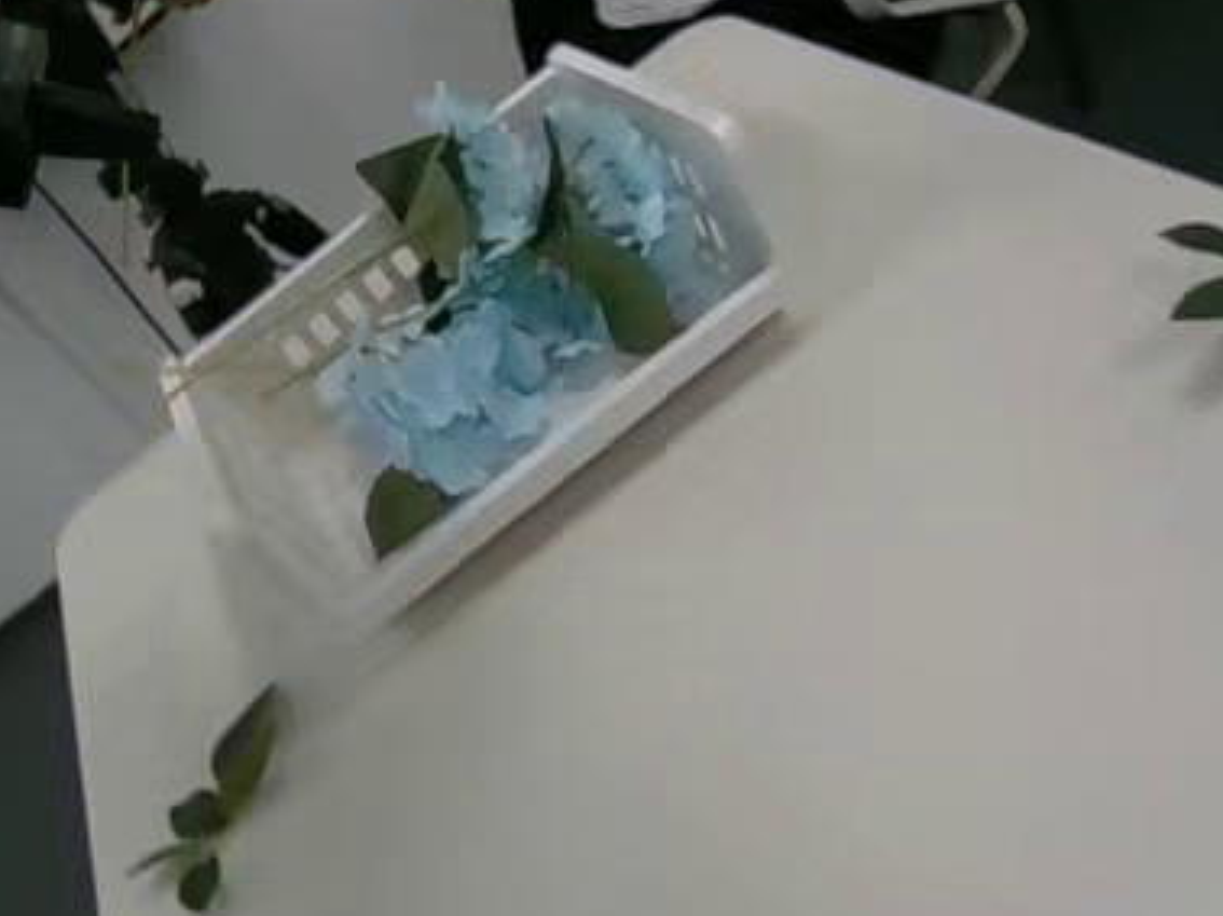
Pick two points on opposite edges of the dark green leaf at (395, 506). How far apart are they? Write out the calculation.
Actual span ≈ 4.8 cm
Opposite edges: (370, 527), (426, 483)
Span in pixels = √((426 − 370)² + (527 − 483)²) = 71 px
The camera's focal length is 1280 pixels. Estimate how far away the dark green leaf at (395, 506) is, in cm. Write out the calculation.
Depth = focal length × actual span ÷ span in pixels = 1280 × 4.8 ÷ 71 = 86.5 cm
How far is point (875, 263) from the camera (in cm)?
76.1
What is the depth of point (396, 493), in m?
0.83
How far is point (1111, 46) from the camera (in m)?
2.08
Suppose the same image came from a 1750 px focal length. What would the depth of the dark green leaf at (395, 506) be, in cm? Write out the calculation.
Depth = focal length × actual span ÷ span in pixels = 1750 × 4.8 ÷ 71 = 118.3 cm
